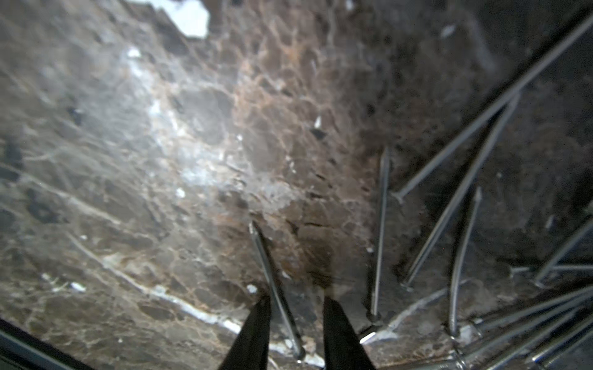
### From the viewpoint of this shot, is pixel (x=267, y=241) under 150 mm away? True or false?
True.

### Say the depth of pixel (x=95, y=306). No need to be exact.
91 mm.

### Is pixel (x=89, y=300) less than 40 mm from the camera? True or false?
False.

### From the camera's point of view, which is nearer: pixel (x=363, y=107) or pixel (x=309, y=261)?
The closer one is pixel (x=363, y=107).

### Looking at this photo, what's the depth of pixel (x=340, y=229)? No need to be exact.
It's roughly 81 mm from the lens.

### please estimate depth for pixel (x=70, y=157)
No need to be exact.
Somewhere near 66 mm.

